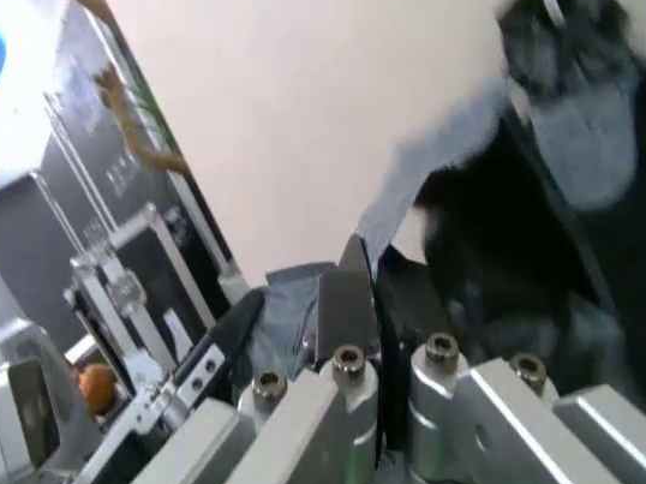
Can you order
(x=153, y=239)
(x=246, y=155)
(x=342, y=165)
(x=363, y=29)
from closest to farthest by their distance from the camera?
(x=363, y=29), (x=342, y=165), (x=246, y=155), (x=153, y=239)

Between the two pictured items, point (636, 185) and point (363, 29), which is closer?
point (636, 185)

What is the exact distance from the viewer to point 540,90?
11.45 inches

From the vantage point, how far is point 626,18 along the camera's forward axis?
0.901ft

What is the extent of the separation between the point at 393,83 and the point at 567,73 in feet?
0.58

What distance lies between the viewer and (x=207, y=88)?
1.990ft

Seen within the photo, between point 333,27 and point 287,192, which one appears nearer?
point 333,27

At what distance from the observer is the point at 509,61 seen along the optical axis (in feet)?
1.00

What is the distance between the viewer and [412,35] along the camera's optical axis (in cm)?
38.8

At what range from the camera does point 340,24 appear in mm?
430

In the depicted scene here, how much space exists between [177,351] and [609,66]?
1.09 metres

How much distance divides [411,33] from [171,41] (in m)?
0.40

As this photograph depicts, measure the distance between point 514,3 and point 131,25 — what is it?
60.3 cm

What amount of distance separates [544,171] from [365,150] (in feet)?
0.70

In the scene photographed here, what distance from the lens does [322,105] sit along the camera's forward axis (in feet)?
1.60

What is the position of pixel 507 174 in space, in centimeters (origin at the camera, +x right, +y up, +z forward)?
(15.4, 4.2, 32.6)

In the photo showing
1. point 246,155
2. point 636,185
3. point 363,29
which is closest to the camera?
point 636,185

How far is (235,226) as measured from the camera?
71.8 centimetres

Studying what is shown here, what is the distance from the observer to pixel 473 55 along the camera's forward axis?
35.9cm

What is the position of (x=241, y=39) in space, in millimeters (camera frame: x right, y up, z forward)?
(-108, 202, 523)

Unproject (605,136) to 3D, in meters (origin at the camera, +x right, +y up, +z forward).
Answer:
(0.203, 0.057, 0.277)

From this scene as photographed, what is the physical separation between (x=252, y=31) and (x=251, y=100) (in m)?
0.07

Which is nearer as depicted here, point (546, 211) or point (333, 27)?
point (546, 211)
